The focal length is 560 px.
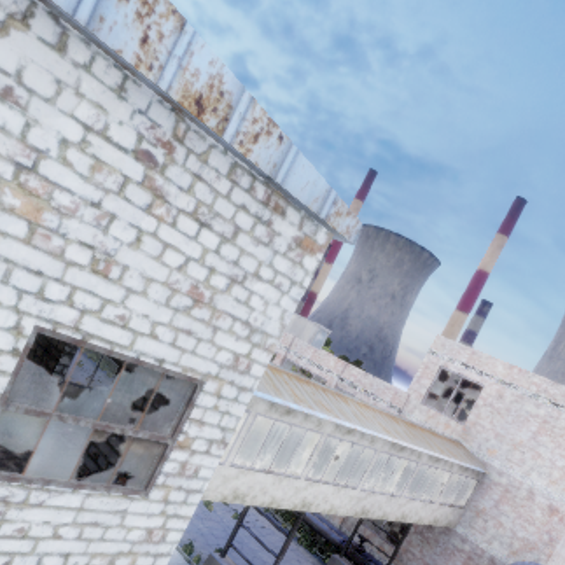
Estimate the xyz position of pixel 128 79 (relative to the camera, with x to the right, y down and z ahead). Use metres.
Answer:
(-1.75, -2.22, 6.85)

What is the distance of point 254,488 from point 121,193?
9865mm

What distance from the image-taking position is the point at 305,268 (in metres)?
9.55

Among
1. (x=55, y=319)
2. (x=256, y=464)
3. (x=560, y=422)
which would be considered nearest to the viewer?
(x=55, y=319)

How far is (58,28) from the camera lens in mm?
6254

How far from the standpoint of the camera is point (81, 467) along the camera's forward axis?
11.2m

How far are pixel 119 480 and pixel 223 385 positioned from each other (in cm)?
314

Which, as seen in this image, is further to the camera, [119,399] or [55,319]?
[119,399]

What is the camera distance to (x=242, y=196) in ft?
27.3

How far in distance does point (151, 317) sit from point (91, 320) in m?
0.86

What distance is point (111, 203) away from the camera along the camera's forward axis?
23.1ft

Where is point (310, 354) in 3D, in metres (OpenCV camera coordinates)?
(1.69, 4.58, 33.81)

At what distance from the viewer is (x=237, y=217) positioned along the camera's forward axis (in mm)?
8350

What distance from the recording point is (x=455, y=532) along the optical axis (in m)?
24.4

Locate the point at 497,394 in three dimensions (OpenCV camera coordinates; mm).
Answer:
(10148, 5420, 25894)

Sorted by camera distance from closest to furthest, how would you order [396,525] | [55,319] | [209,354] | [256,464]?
1. [55,319]
2. [209,354]
3. [256,464]
4. [396,525]

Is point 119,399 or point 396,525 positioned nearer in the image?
point 119,399

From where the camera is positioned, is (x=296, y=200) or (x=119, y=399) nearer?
(x=296, y=200)

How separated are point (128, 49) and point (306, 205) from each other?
3333 mm

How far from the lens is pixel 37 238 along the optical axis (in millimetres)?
6568

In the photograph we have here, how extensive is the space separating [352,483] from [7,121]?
19.9m

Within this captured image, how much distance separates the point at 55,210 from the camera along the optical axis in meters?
6.63

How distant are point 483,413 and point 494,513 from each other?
4.61m
